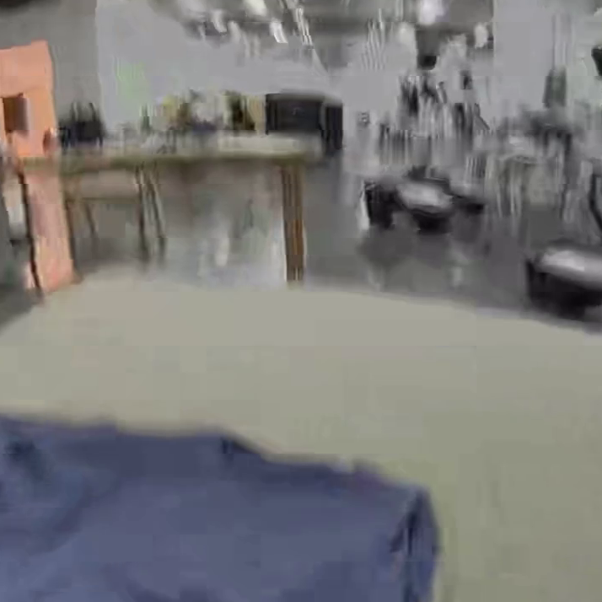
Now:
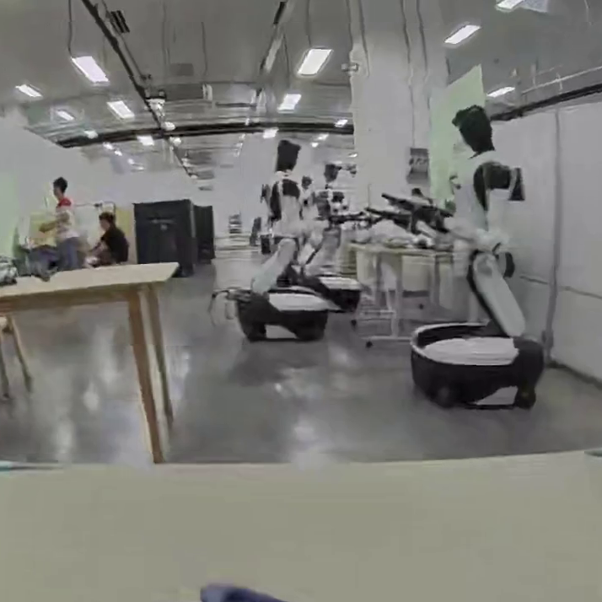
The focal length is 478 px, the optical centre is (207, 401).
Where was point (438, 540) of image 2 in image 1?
[545, 363]
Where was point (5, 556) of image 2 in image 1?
[206, 327]
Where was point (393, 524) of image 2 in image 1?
[511, 347]
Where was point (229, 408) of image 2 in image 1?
[356, 283]
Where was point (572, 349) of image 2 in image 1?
out of view
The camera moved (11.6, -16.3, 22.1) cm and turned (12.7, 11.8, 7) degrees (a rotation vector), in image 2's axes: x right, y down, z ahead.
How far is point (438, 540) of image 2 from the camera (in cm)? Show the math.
Match in image 1: (545, 363)
Lens distortion: too large to triangulate
Depth ≈ 63.9 cm
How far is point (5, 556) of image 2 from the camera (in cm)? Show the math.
Match in image 1: (206, 327)
Lens distortion: too large to triangulate
Depth ≈ 65.7 cm
